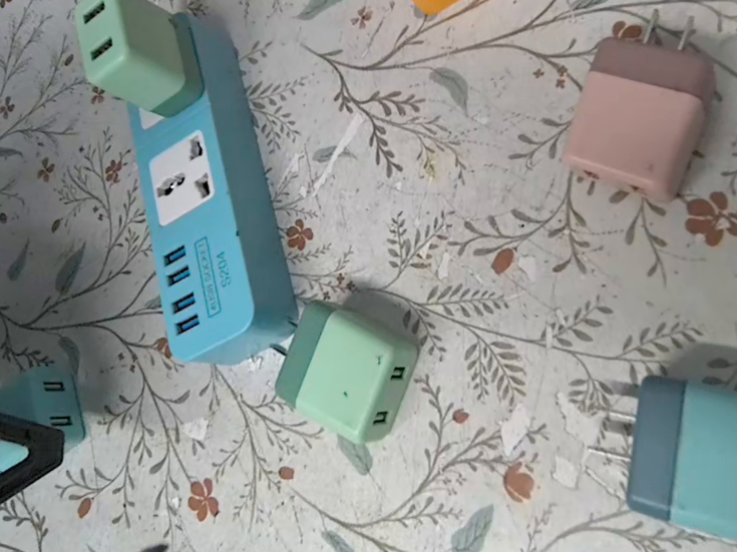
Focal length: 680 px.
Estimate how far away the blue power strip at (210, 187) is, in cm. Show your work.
True span ≈ 5.6 cm
Endpoints: (146, 201), (264, 176)
Apparent span = sqrt((264 - 146)^2 + (201 - 176)^2) = 121 px
Distance from the camera = focal length * true span / apparent span = 680 * 5.6 / 121 = 31.5 cm
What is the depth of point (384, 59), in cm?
31.5
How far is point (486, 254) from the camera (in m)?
0.276
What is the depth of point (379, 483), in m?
0.279
